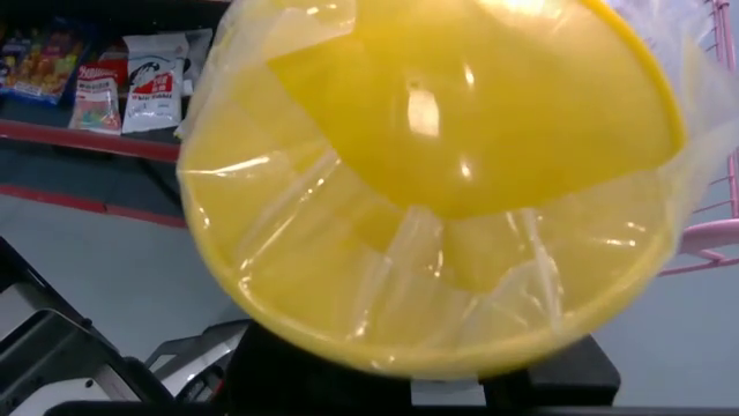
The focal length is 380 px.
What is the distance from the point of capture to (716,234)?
1.123 feet

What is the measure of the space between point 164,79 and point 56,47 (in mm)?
321

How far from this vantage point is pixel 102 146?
0.830 meters

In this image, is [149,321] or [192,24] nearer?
[192,24]

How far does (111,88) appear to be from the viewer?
0.795 meters

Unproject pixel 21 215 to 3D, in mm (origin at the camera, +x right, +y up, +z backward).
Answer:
(-1202, -24, -1313)

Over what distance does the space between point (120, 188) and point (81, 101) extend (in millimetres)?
476

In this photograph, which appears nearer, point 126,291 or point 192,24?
point 192,24

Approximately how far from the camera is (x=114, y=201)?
1210mm

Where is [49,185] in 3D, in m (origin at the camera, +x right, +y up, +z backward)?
(-1.059, 0.076, -1.256)

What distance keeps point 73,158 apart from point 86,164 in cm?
6.0

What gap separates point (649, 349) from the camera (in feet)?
3.475

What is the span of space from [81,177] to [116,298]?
42.1cm

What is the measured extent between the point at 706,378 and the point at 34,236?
2.094 m

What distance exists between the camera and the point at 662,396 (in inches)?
40.12

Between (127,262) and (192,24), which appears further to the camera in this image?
(127,262)

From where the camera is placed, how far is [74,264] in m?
1.242

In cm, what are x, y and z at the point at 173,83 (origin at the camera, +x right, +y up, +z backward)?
(-40.4, 25.9, -78.7)

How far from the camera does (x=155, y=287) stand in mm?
1187

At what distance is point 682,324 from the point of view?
1.068 meters

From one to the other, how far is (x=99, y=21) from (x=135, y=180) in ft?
1.612
